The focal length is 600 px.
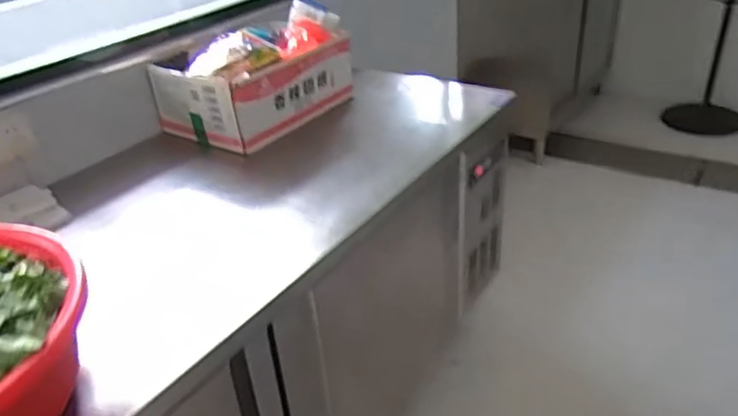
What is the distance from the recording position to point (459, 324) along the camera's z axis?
5.771ft

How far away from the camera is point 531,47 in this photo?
2576 millimetres

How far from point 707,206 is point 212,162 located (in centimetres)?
198.6

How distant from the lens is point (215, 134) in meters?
1.43

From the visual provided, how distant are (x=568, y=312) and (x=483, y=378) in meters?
0.35

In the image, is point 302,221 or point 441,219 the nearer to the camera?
point 302,221

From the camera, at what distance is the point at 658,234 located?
2.14 metres

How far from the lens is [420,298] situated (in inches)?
59.47

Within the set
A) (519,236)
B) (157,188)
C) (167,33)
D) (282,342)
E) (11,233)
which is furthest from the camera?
(519,236)

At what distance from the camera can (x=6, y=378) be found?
0.64 m

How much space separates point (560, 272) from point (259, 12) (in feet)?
4.14

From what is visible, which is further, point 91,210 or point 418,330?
point 418,330

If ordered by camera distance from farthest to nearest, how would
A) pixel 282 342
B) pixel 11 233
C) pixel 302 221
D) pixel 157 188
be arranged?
pixel 157 188 → pixel 302 221 → pixel 282 342 → pixel 11 233

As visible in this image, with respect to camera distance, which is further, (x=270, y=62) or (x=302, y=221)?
(x=270, y=62)

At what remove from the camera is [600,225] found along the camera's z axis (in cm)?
214.5

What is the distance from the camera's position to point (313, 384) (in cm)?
117.0

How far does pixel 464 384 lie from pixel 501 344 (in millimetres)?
173

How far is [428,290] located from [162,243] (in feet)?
2.33

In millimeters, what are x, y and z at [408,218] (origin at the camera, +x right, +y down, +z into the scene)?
(90, 24, 1344)

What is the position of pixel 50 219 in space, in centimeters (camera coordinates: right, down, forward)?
(-63.8, 2.4, 119.4)

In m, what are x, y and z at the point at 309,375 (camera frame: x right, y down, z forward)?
(-0.116, 0.323, 1.150)

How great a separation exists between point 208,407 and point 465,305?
1.00 meters

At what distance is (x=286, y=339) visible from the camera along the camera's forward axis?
1066 mm
